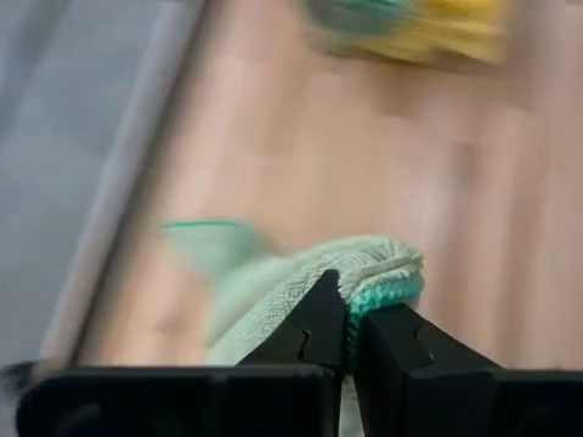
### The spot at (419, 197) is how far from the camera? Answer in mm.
403

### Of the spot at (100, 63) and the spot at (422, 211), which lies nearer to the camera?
spot at (422, 211)

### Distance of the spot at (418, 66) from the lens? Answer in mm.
448

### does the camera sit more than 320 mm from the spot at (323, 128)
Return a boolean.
true

